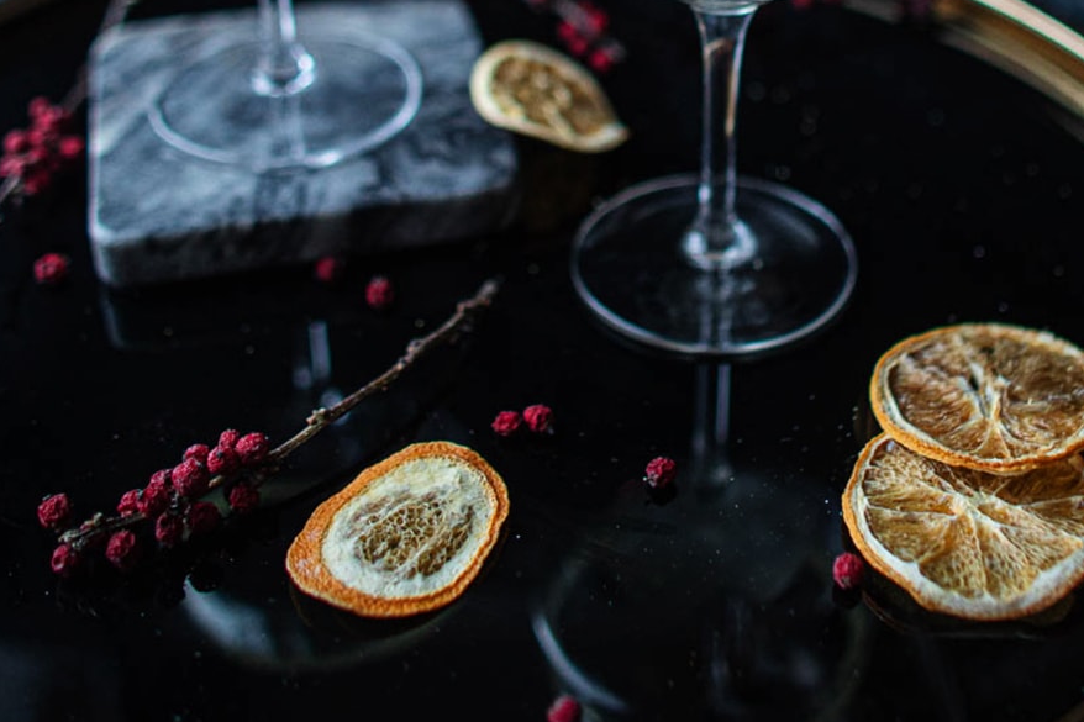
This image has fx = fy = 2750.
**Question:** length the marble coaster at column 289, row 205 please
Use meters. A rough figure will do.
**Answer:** 0.10 m

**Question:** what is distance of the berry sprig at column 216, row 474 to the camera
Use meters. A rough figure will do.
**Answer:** 0.57 m

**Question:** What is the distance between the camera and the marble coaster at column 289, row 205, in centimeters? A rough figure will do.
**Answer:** 64 cm

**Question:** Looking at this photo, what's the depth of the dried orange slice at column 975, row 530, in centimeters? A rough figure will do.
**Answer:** 56 cm

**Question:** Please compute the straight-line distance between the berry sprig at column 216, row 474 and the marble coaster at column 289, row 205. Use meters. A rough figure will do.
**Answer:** 0.09 m

